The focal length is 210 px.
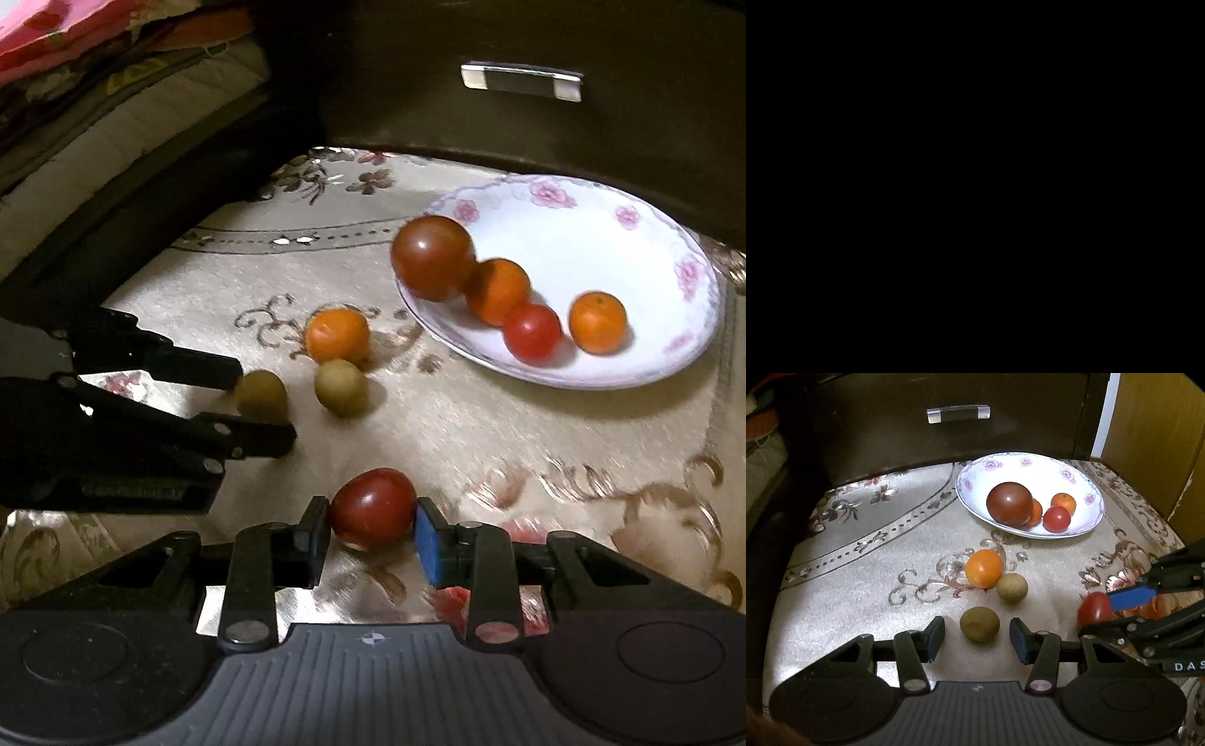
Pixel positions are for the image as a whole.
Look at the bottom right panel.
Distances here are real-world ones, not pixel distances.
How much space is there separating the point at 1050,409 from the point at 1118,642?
350 mm

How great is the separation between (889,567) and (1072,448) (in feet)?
1.243

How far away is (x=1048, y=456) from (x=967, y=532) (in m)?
0.248

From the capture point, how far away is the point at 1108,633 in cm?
12.0

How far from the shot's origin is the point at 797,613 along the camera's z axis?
0.521 feet

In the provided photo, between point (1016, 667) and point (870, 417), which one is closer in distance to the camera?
point (1016, 667)

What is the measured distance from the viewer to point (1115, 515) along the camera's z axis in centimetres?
25.0

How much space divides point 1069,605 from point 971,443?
10.96 inches

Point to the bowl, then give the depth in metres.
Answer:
(1033, 467), 0.283 metres

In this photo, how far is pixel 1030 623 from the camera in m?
0.167

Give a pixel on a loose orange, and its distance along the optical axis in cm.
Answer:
[983,569], 17.0 cm

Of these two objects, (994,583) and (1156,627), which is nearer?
(1156,627)

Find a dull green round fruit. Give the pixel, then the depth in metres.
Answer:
(979, 623), 0.146 metres

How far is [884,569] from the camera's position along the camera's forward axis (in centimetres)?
19.8

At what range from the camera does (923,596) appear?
18.1 cm

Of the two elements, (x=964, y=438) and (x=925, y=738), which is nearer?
(x=925, y=738)

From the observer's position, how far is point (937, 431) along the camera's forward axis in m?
0.268

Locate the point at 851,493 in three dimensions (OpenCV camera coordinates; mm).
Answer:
(-193, -122, 274)

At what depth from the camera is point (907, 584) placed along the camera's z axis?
0.188m

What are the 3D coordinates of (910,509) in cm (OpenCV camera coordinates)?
(-8.3, -7.9, 25.3)
